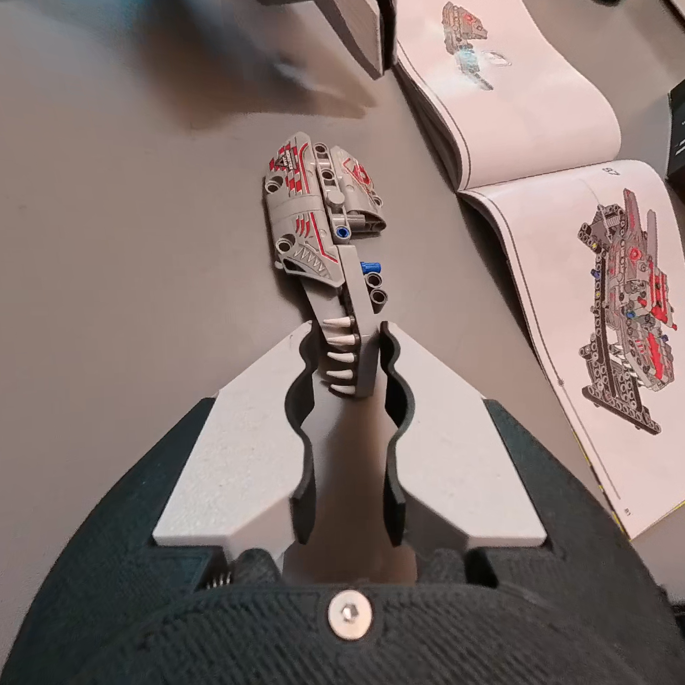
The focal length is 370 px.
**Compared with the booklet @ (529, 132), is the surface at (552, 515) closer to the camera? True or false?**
True

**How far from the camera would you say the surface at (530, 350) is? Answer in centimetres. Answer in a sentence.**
The camera is separated from the surface at (530, 350) by 18.6 cm.

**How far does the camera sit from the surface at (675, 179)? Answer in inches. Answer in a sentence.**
In camera coordinates, the surface at (675, 179) has a depth of 9.7 in.

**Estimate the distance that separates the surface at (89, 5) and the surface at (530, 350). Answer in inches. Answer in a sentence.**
The distance of the surface at (89, 5) from the surface at (530, 350) is about 10.8 in.

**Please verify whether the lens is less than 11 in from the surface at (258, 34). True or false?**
True

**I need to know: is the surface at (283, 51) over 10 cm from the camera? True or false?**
True

